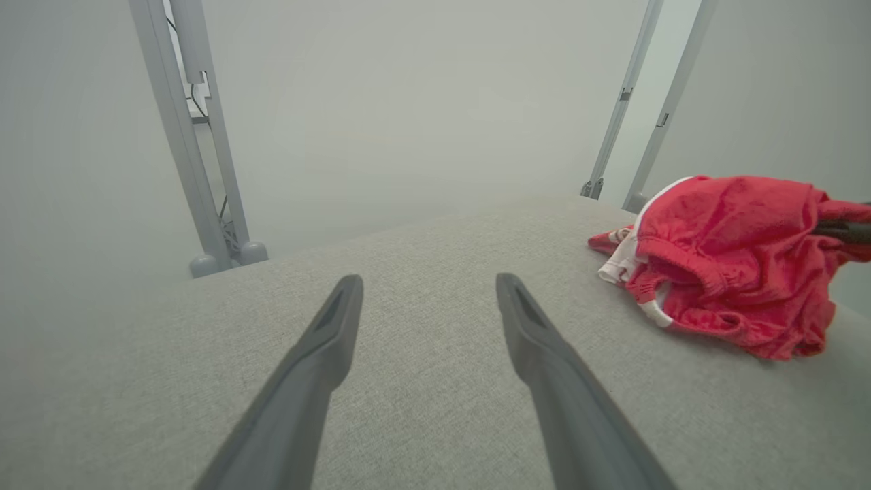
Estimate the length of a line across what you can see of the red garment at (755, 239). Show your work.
Physical size: about 12.5 cm
Edge pixels: (725, 339), (774, 179)
Apparent size = sqrt((774 - 725)^2 + (339 - 179)^2) = 167 px
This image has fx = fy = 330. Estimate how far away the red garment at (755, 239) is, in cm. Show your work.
Depth = focal length * physical size / apparent size = 330 * 12.5 / 167 = 24.7 cm
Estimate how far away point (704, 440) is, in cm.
20.3
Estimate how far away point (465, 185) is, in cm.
79.9
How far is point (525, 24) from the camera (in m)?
0.680
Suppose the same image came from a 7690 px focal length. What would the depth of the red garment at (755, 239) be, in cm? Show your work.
Depth = focal length * physical size / apparent size = 7690 * 12.5 / 167 = 575.6 cm
